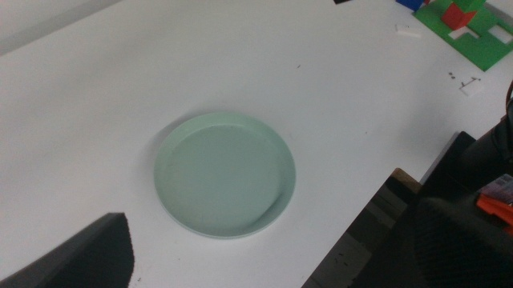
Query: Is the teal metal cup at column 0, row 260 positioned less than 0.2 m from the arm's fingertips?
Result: not in this picture
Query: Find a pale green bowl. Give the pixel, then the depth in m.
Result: column 224, row 174, 0.502 m
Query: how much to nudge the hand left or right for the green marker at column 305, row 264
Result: no green marker in view
